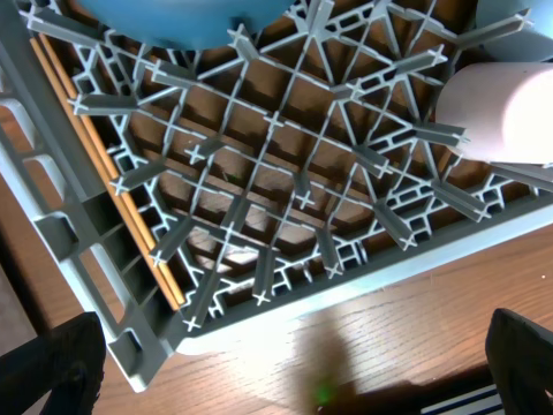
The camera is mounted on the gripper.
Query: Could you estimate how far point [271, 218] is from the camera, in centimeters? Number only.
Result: 33.7
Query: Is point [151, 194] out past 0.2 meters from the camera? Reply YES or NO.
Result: YES.
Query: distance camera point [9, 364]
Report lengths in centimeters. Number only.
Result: 7.0
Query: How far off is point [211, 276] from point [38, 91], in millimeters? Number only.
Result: 190
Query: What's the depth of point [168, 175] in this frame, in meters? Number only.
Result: 0.328
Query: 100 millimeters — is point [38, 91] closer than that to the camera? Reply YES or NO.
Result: NO.
